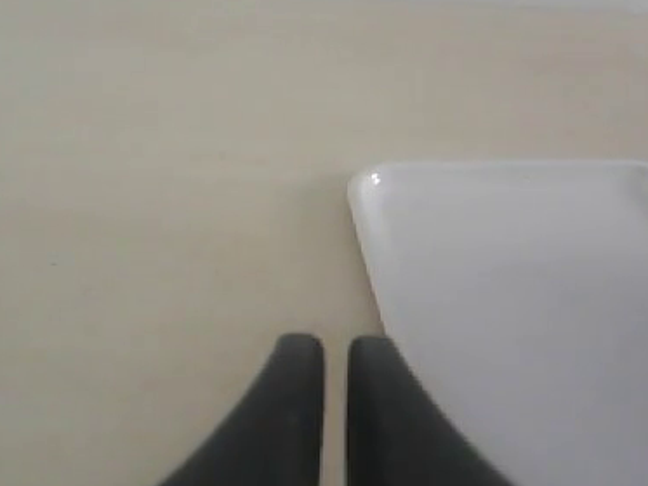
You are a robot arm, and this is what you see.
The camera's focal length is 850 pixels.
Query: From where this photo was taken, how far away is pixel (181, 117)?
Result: ~48.6 cm
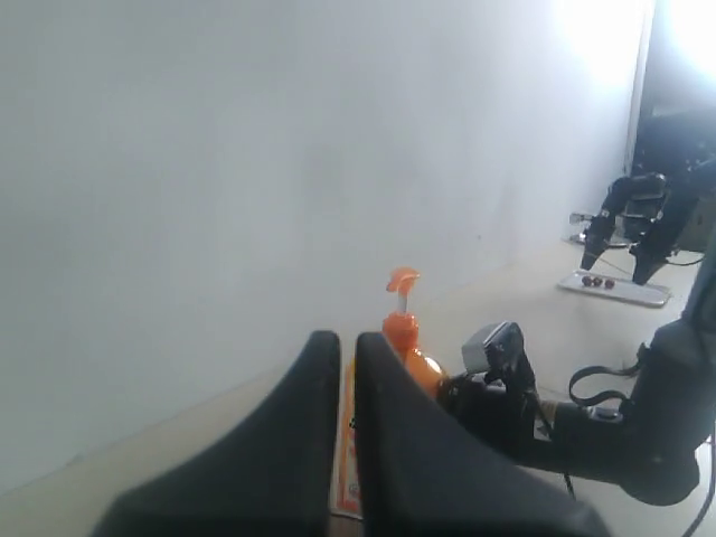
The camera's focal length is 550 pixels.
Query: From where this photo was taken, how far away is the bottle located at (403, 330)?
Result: ~51.2 cm
